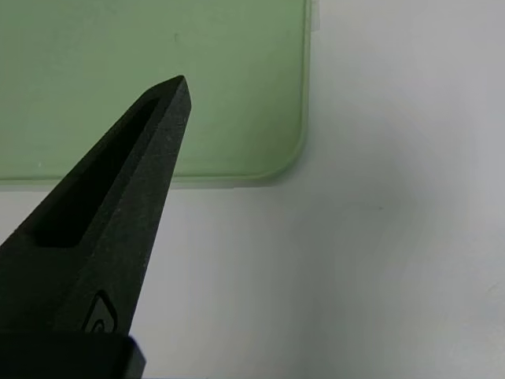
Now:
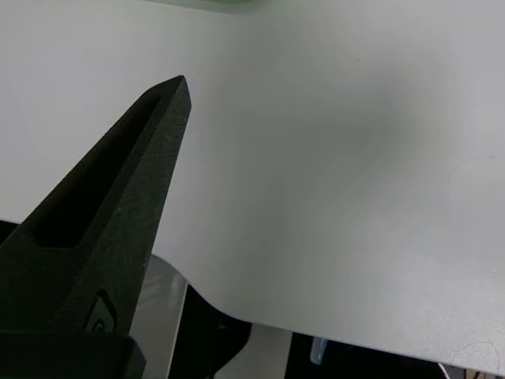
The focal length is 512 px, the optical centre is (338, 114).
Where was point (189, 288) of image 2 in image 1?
out of view
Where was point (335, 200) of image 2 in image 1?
[390, 338]
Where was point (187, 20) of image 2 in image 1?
[235, 197]
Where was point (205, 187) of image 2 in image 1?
[274, 345]
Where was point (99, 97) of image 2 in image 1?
[172, 278]
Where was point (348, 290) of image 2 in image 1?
out of view
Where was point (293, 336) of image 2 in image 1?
out of view
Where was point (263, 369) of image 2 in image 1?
out of view
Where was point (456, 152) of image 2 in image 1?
[490, 273]
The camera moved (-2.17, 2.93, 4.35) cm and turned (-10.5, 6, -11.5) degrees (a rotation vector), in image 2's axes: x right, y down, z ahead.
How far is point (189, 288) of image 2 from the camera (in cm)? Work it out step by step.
Same point in image 1: out of view, so can't triangulate
Estimated depth ≈ 27.2 cm
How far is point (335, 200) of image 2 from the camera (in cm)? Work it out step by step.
Same point in image 1: (390, 338)
Lens distortion: small
With the camera's turn undone = (390, 338) rotated by (10.5, -6, 11.5) degrees = (301, 234)
Parallax in x = 301 − 335 = -34 px
Pixels from centre = 301 − 338 = -37 px
Depth = (focal length × move right − pixels from centre × move ahead) / parallax = (512 × (-2.17) − (-37) × 4.35) / (-34) = (-1111.04 − (-160.95)) / (-34) = -950.09 / (-34) = 27.9 cm
